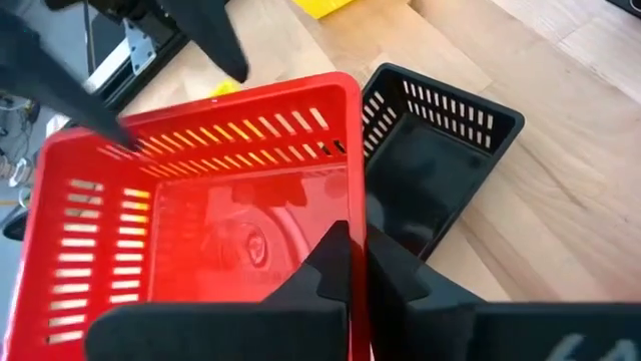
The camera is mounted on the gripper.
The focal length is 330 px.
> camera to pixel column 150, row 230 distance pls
188 mm.
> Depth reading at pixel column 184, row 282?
175 mm.
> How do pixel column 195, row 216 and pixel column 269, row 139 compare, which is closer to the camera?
Pixel column 269, row 139.
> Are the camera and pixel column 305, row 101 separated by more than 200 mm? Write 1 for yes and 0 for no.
0
